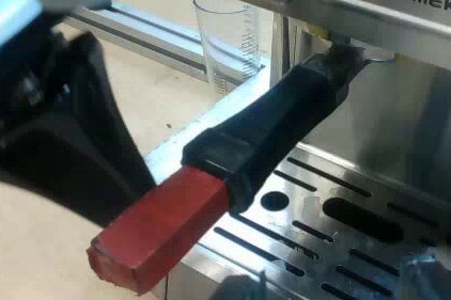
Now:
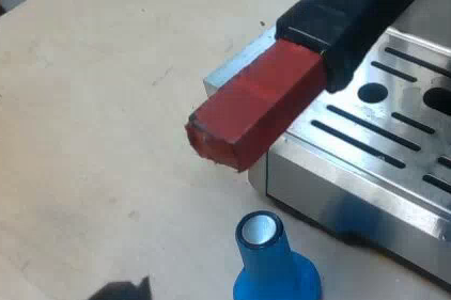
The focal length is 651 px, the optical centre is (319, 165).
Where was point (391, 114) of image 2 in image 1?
[292, 222]
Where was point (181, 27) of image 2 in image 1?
hidden
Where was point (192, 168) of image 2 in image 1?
[89, 271]
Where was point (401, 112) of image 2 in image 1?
[301, 221]
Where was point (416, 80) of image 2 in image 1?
[315, 190]
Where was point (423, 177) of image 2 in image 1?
[322, 286]
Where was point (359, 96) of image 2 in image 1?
[262, 204]
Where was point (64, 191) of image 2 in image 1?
out of view
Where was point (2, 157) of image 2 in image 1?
out of view
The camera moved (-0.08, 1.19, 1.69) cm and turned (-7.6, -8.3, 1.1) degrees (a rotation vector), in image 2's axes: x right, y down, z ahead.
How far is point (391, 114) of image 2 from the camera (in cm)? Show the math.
Same point in image 1: (292, 222)
Lens distortion: small
Without the rotation = (292, 222) rotated by (7.6, 8.3, -1.1) degrees = (387, 135)
Shift in y = 135 - 114 = 21 px
Pixels from centre = 135 - 165 = -30 px
Depth = (focal length * move down - pixels from centre * move ahead) / shift = (651 * 1.19 - (-30) * 1.69) / 21 = (774.69 - (-50.7)) / 21 = 825.39 / 21 = 39.3 cm
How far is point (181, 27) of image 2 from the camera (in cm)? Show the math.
Same point in image 1: hidden, so can't triangulate
Estimated depth: about 57.4 cm
